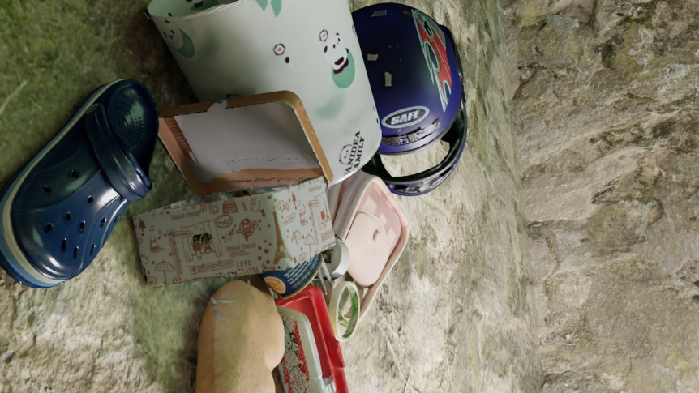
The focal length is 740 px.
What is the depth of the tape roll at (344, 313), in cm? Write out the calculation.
Endpoints: (348, 281), (339, 339)
Physical span ≈ 8.8 cm
Apparent span = √((348 − 339)² + (339 − 281)²) = 59 px
Depth = focal length × physical span / apparent span = 740 × 8.8 / 59 = 110.4 cm
